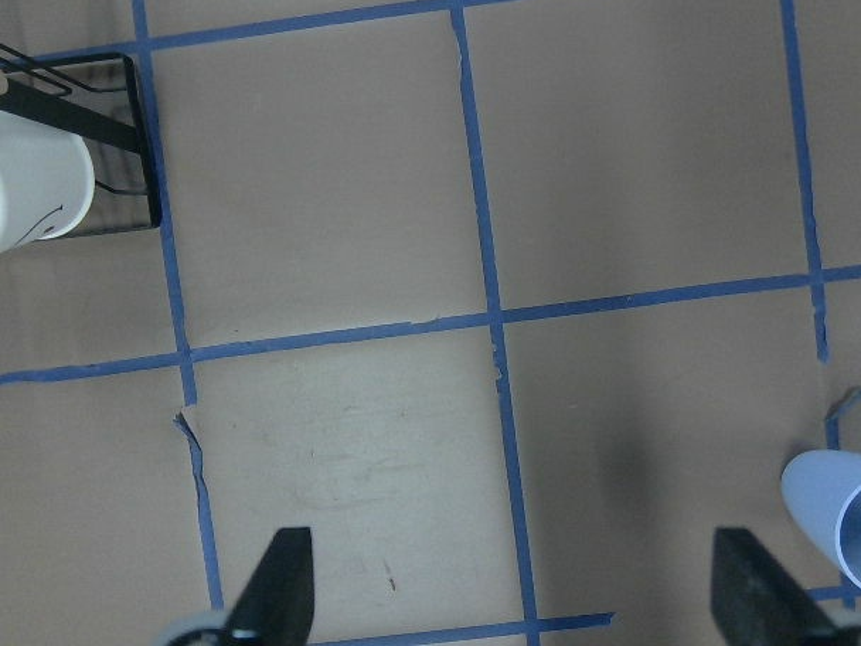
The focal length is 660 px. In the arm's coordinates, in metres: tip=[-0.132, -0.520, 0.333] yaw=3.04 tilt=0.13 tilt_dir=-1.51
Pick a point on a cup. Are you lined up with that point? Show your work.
Cup: pixel (844, 497)
Spot straight below the gripper: (487, 391)
Error right in the image ≈ 0.216 m
Error up in the image ≈ -0.058 m
Image right, in the arm's axes = (cos(yaw), sin(yaw)) = (cos(3.04), sin(3.04)) = (-0.995, 0.101)
Image up, in the arm's axes = (-sin(yaw), cos(yaw)) = (-0.101, -0.995)
Move = error right * image right + error up * image up = 0.216 * (-0.995, 0.101) + (-0.058) * (-0.101, -0.995) = (-0.209, 0.080) m
New position = tip + move = (-0.132, -0.520) + (-0.209, 0.080) = (-0.341, -0.440) m
Length of the move = sqrt((-0.209)^2 + 0.080^2) = 0.224 m
Lined up (within 0.02 m)? 0.224 >= 0.02, so no
